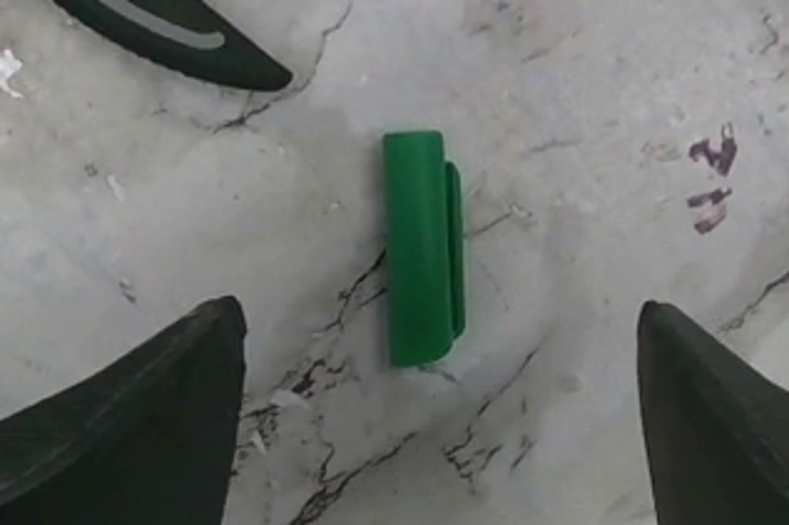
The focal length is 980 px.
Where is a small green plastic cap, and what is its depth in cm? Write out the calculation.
Pixel: (424, 247)
Edges: (421, 130), (427, 364)
Apparent size = √((427 − 421)² + (364 − 130)²) = 234 px
Actual size ≈ 4.2 cm
Distance from the camera = focal length × actual size ÷ apparent size = 980 × 4.2 ÷ 234 = 17.6 cm
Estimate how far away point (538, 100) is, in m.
0.185
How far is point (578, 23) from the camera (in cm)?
18.5
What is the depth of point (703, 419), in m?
0.107
